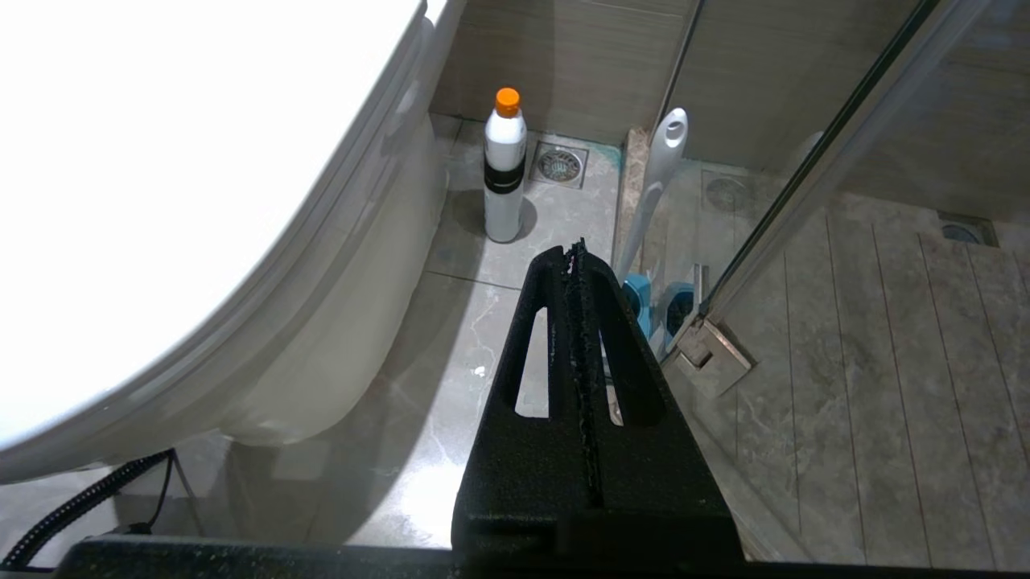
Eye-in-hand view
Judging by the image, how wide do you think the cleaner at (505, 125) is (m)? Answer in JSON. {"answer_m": 0.058}
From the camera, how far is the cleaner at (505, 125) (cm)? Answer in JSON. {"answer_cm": 67.8}
